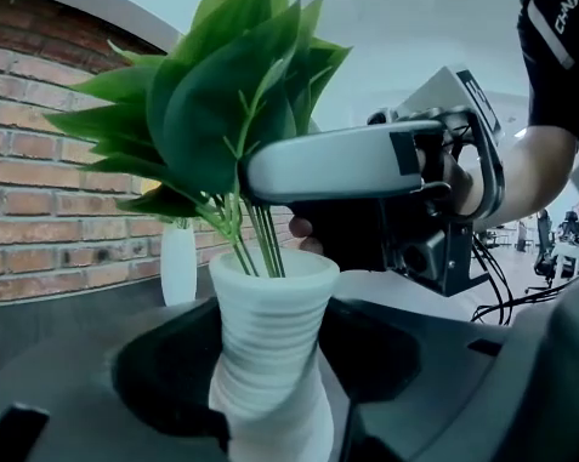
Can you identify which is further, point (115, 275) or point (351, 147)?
point (115, 275)

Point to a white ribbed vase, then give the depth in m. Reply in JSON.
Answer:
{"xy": [271, 366], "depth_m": 0.074}

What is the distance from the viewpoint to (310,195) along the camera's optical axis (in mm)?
70

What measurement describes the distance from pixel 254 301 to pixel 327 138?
67 millimetres

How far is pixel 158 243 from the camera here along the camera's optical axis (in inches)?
18.18

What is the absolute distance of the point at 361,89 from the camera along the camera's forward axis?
4.570 ft

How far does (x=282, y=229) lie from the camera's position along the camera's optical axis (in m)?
1.185

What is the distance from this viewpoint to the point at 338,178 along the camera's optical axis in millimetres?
68

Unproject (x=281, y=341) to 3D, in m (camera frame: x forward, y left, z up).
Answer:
(0.071, 0.003, -0.046)

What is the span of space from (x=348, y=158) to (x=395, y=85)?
1.999m

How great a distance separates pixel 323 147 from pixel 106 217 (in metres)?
0.518

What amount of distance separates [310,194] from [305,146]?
0.062 feet

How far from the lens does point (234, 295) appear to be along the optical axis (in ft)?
0.215

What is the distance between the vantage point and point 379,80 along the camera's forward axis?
1.314 m

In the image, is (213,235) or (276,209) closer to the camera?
(213,235)

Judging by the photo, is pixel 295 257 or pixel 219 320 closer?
pixel 219 320

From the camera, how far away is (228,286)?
6.6 centimetres

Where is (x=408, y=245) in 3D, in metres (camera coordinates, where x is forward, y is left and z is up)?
(0.116, -0.081, -0.011)
